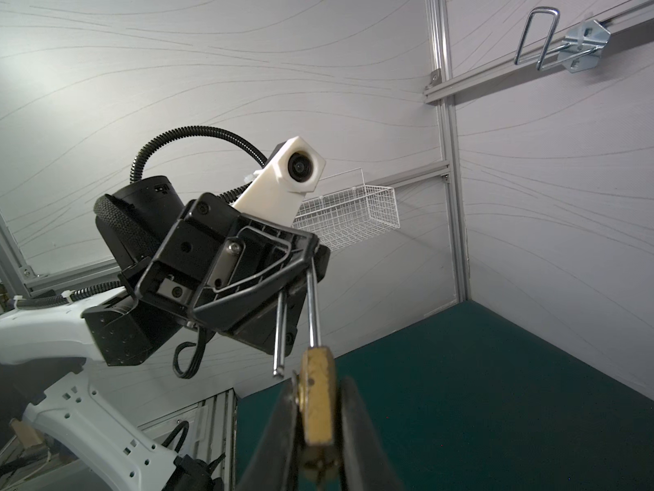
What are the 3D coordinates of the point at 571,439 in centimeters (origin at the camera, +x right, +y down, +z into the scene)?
(39.2, 29.3, 46.3)

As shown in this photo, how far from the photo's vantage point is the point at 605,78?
16.73 inches

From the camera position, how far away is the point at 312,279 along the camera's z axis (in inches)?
4.62

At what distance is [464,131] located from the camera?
711 millimetres

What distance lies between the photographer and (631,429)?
0.458 metres

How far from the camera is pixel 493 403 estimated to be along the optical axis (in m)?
0.546

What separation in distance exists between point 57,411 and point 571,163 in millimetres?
857

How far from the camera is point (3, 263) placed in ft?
1.700

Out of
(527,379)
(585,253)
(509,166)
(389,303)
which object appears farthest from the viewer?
(389,303)

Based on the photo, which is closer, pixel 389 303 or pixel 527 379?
pixel 527 379

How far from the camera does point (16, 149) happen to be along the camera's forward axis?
499 mm

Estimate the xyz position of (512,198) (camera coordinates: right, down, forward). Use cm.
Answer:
(42.2, -10.1, 63.9)

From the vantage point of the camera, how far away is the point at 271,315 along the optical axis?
150mm

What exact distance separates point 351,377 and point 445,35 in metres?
0.811

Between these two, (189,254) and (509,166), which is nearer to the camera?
(189,254)

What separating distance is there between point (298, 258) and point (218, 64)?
615mm

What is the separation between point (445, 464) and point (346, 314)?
14.88 inches
